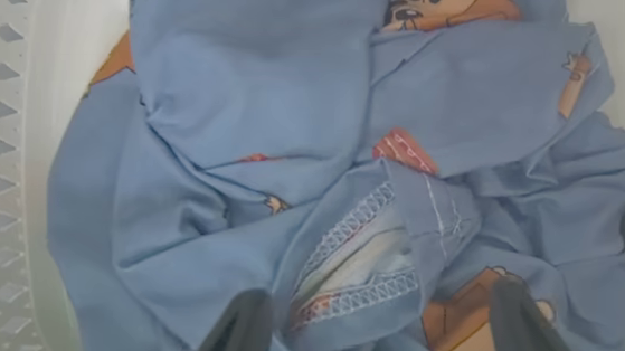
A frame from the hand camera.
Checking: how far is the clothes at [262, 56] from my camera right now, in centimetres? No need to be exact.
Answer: The z-distance from the camera to the clothes at [262, 56] is 15 cm.
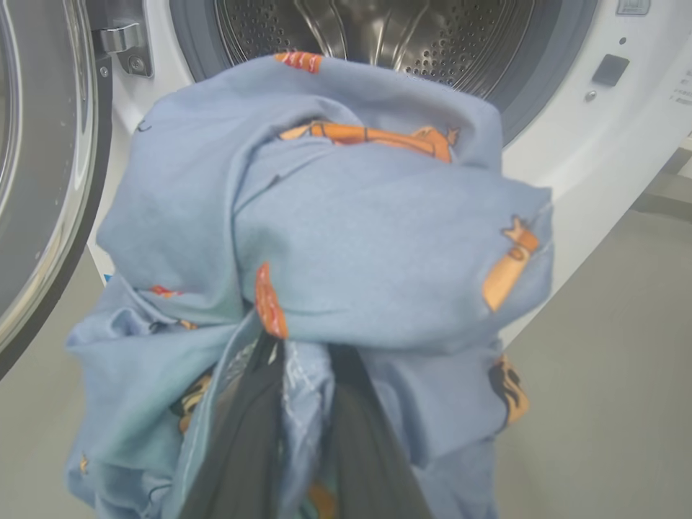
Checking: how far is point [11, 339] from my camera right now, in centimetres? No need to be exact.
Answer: The z-distance from the camera to point [11, 339] is 15 cm.
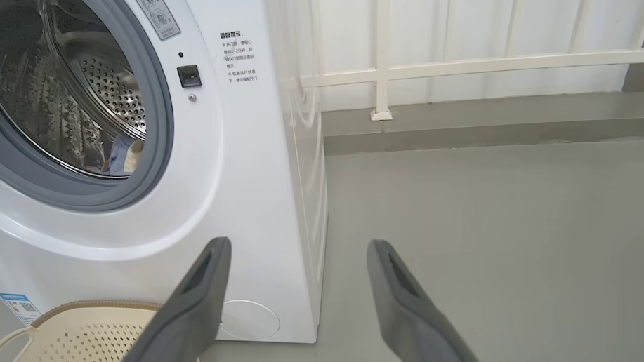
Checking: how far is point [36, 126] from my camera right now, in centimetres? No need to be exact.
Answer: The z-distance from the camera to point [36, 126] is 47 cm.
